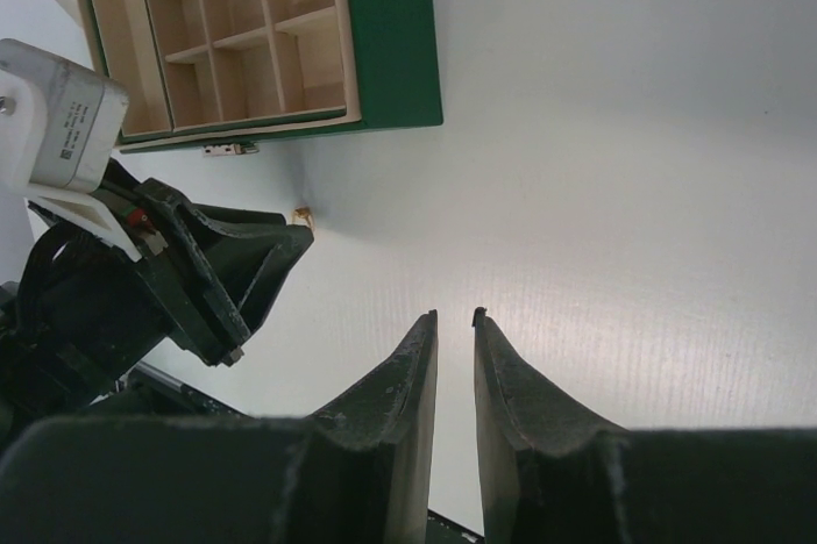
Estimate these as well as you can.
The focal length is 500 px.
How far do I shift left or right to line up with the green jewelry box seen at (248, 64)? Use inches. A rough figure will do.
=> 4 in left
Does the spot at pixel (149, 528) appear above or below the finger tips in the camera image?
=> below
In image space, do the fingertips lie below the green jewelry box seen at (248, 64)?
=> yes
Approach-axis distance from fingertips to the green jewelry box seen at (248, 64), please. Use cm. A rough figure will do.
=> around 17 cm
